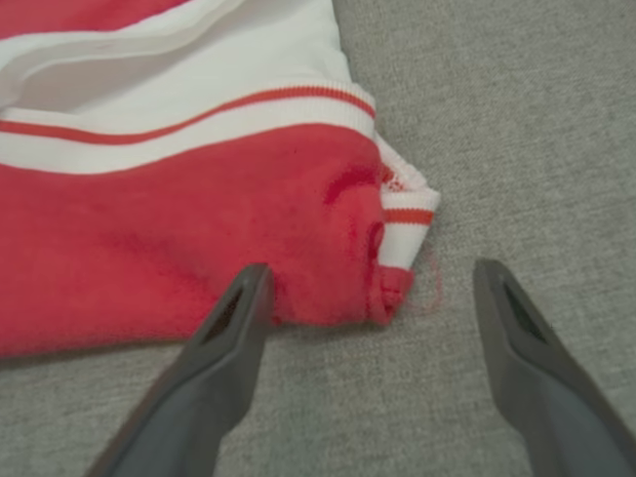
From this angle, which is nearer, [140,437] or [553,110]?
[140,437]

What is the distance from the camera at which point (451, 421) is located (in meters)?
0.10

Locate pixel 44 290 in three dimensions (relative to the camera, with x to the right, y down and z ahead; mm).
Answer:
(-70, 14, 134)

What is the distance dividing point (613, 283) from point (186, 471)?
9.1 cm

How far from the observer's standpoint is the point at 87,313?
0.13 meters

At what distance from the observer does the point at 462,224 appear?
12.1cm

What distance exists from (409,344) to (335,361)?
1.7 cm

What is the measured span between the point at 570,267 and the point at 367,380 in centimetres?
5.1

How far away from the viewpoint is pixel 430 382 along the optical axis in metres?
0.10

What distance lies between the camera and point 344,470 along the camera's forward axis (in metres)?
0.10

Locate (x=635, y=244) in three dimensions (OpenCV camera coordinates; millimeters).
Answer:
(70, 1, 107)

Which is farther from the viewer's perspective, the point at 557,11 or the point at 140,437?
the point at 557,11

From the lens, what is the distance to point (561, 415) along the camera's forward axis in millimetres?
70

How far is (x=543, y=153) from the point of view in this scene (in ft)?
0.41

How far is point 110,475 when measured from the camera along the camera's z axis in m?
0.06

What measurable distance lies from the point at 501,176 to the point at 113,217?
0.335 ft

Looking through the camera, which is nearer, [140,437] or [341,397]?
[140,437]

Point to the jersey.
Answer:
[36,217]
